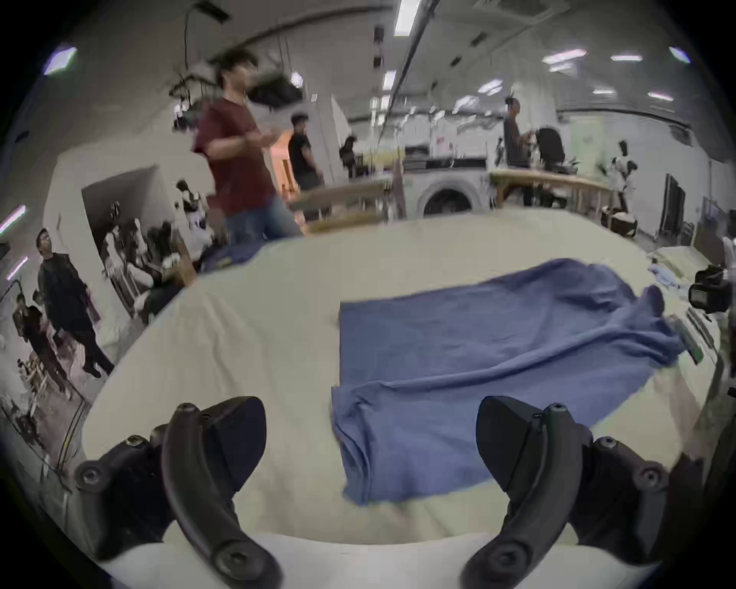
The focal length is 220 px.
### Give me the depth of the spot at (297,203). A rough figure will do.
1345 mm

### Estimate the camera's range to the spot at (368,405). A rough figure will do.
253 mm

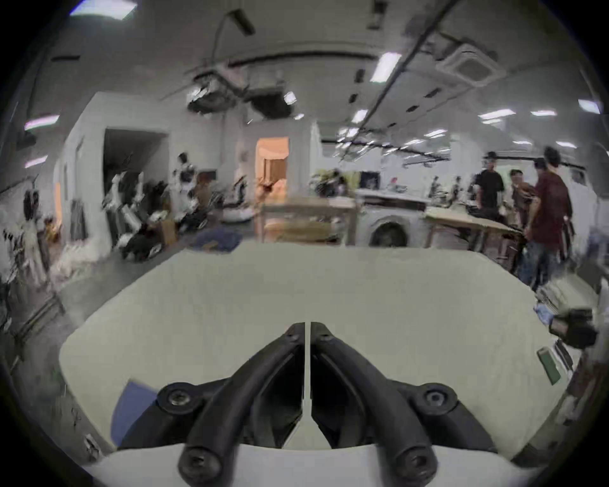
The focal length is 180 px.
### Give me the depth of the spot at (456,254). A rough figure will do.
900 mm

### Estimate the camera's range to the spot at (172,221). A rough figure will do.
2473 mm

